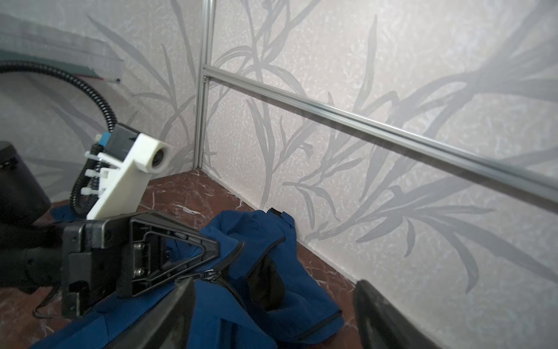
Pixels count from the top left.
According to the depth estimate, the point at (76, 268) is 14.2 centimeters from the camera.
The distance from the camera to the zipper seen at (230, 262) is 19.2 centimeters.
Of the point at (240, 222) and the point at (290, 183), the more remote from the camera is the point at (290, 183).
